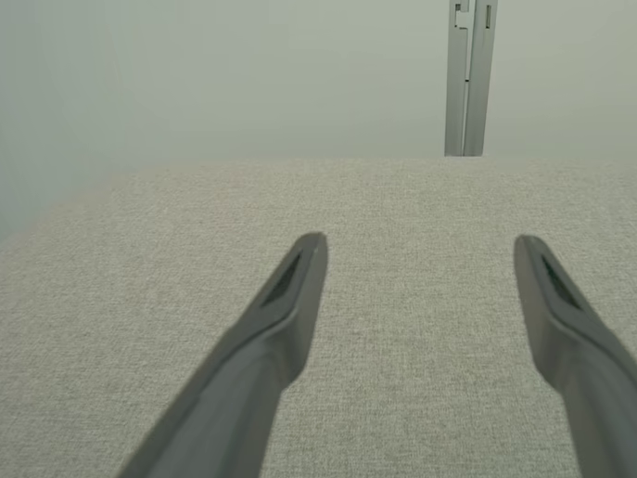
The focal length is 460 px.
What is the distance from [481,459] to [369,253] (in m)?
0.167

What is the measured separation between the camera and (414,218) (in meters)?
0.374

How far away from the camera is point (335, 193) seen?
17.03 inches

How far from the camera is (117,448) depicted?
0.243 metres

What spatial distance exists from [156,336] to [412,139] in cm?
63.3

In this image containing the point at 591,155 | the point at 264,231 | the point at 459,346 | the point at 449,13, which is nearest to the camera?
the point at 459,346

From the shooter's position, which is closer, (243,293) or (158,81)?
(243,293)

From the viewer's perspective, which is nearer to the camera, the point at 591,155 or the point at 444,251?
the point at 444,251

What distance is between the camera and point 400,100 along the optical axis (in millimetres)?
784

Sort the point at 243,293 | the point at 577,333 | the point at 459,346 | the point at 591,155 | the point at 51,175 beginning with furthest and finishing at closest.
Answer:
the point at 51,175
the point at 591,155
the point at 243,293
the point at 459,346
the point at 577,333

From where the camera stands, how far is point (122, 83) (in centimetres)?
83.9

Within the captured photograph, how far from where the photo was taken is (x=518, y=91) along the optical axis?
2.434ft

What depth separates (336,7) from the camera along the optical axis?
720 mm

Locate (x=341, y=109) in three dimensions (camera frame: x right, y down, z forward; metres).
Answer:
(0.042, -0.232, 0.809)

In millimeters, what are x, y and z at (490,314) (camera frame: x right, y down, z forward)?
(107, 47, 271)

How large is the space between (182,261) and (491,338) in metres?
0.234

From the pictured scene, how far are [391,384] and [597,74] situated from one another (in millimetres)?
738

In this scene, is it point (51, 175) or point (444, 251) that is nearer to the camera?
point (444, 251)

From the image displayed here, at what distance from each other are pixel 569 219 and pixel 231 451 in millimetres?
357

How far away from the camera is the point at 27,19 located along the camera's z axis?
802 mm

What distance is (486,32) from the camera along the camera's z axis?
70.1 centimetres

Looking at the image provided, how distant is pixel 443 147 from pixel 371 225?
1.677ft

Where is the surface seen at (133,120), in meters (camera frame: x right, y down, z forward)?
(-0.326, -0.215, 0.874)
